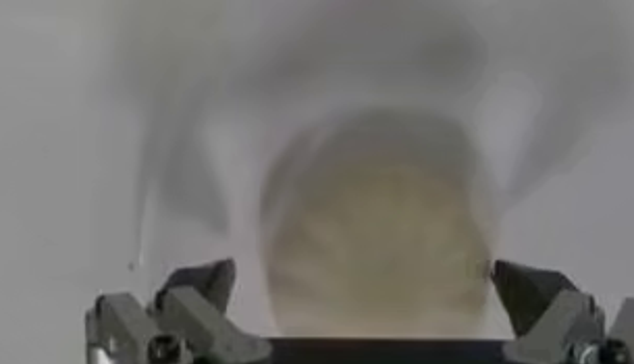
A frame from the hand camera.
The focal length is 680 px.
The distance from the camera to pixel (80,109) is 25.2 centimeters.
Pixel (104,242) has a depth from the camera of 25.7 centimeters.
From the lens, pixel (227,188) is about 24.8 centimeters away.
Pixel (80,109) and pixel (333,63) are 9.5 centimeters apart.
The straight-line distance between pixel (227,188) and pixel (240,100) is 3.2 centimeters.
